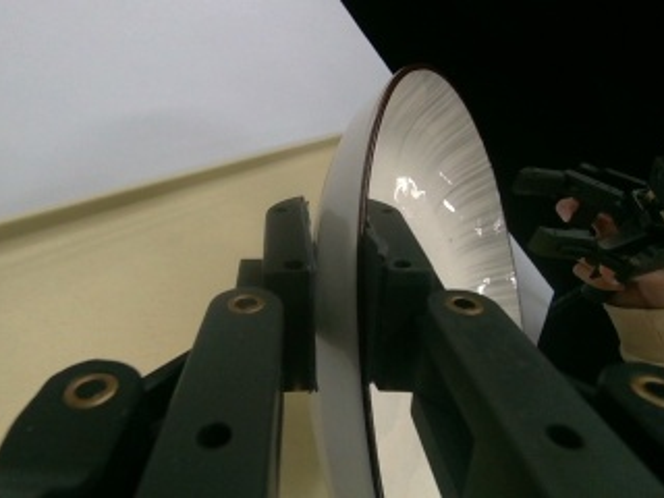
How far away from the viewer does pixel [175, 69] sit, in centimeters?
29.5 cm.

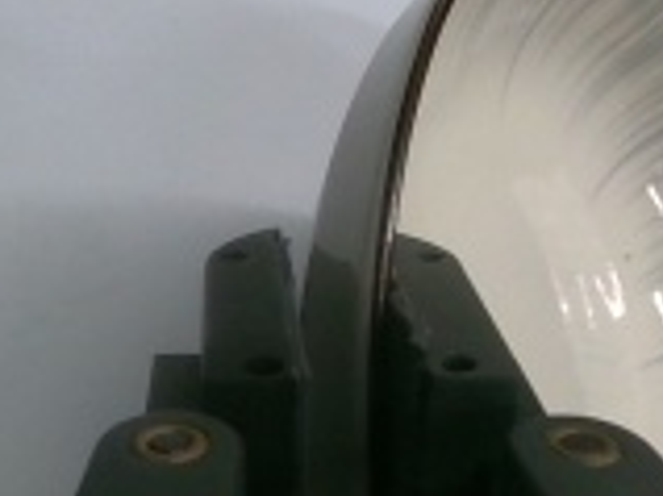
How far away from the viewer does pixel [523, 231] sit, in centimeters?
21.9 cm.

